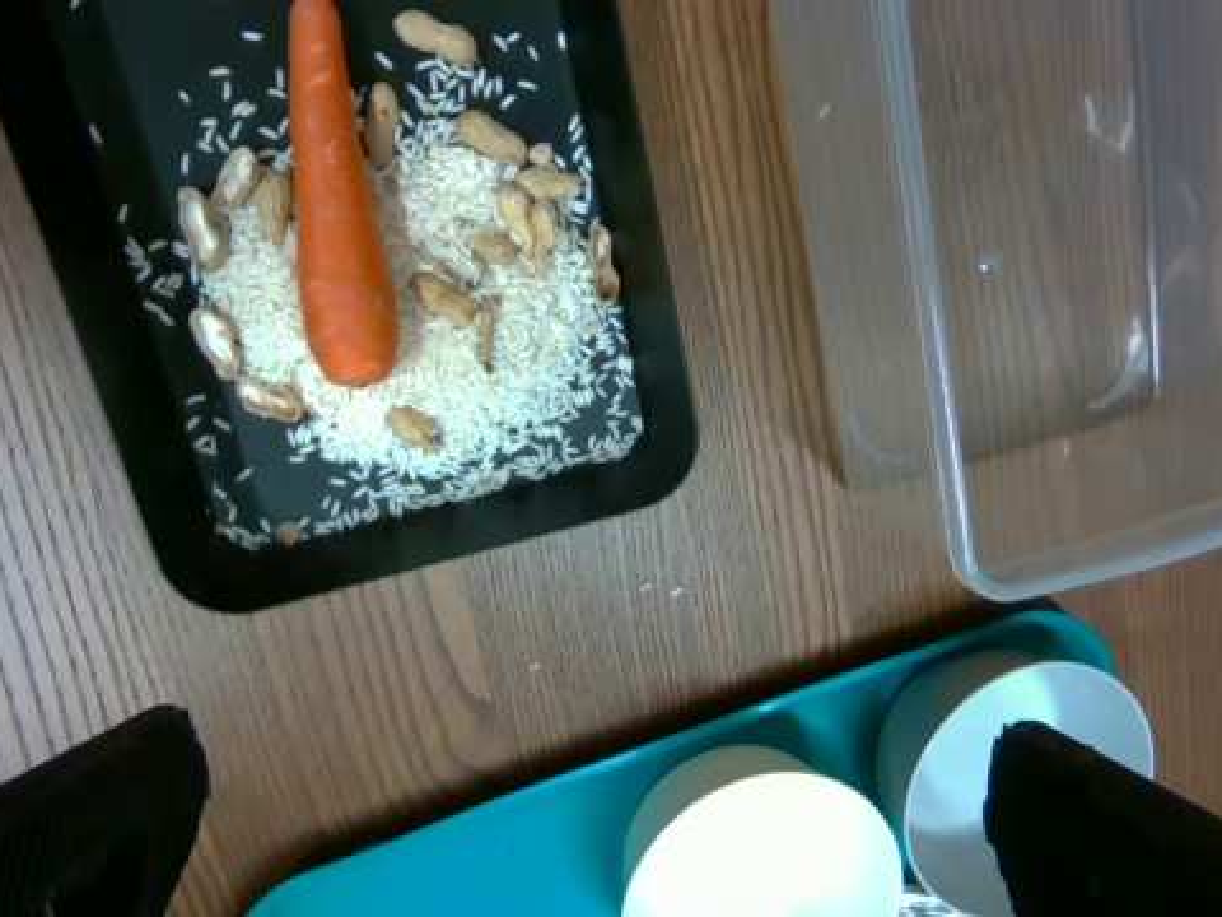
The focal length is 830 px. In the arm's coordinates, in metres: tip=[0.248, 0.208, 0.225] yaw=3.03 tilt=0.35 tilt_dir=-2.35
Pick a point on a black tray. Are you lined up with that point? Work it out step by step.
Black tray: pixel (39, 87)
Where the gripper would land: (463, 441)
Error right in the picture ~ -0.130 m
Error up in the picture ~ 0.116 m
Picture right, in the arm's axes = (cos(yaw), sin(yaw)) = (cos(3.03), sin(3.03)) = (-0.994, 0.111)
Picture up, in the arm's axes = (-sin(yaw), cos(yaw)) = (-0.111, -0.994)
Move = error right * picture right + error up * picture up = -0.130 * (-0.994, 0.111) + 0.116 * (-0.111, -0.994) = (0.116, -0.130) m
Goal = tip + move = (0.248, 0.208) + (0.116, -0.130) = (0.364, 0.078) m
Length of the move = sqrt(0.116**2 + (-0.130)**2) = 0.174 m
Lined up (within 0.02 m)? 0.174 >= 0.02, so no
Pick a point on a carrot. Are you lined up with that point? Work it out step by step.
Carrot: pixel (350, 294)
Where the gripper would land: (463, 441)
Error right in the picture ~ -0.037 m
Error up in the picture ~ 0.053 m
Picture right, in the arm's axes = (cos(yaw), sin(yaw)) = (cos(3.03), sin(3.03)) = (-0.994, 0.111)
Picture up, in the arm's axes = (-sin(yaw), cos(yaw)) = (-0.111, -0.994)
Move = error right * picture right + error up * picture up = -0.037 * (-0.994, 0.111) + 0.053 * (-0.111, -0.994) = (0.031, -0.057) m
Goal = tip + move = (0.248, 0.208) + (0.031, -0.057) = (0.279, 0.151) m
Length of the move = sqrt(0.031**2 + (-0.057)**2) = 0.065 m
Lined up (within 0.02 m)? 0.065 >= 0.02, so no
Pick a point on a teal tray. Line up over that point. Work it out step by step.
Teal tray: pixel (520, 857)
Where the gripper would land: (463, 441)
Error right in the picture ~ 0.020 m
Error up in the picture ~ -0.182 m
Picture right, in the arm's axes = (cos(yaw), sin(yaw)) = (cos(3.03), sin(3.03)) = (-0.994, 0.111)
Picture up, in the arm's axes = (-sin(yaw), cos(yaw)) = (-0.111, -0.994)
Move = error right * picture right + error up * picture up = 0.020 * (-0.994, 0.111) + (-0.182) * (-0.111, -0.994) = (0.000, 0.183) m
Goal = tip + move = (0.248, 0.208) + (0.000, 0.183) = (0.248, 0.391) m
Length of the move = sqrt(0.000**2 + 0.183**2) = 0.183 m
Lined up already (within 0.02 m)? 0.183 >= 0.02, so no
